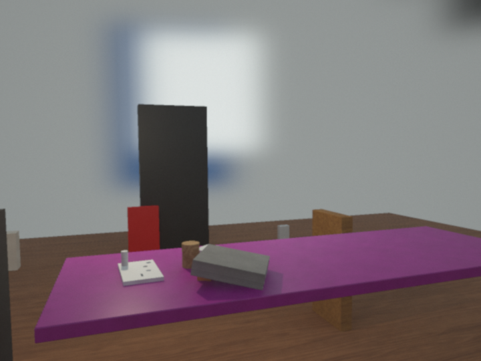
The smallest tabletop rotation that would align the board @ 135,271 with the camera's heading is 22 deg.
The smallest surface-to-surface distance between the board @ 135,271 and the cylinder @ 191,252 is 6.9 centimeters.
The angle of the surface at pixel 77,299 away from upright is 90 deg.
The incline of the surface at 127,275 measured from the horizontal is 0 deg.
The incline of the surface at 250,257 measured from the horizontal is 10 deg.
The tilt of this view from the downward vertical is 86 deg.
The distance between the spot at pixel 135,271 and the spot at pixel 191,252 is 15.6 centimeters.
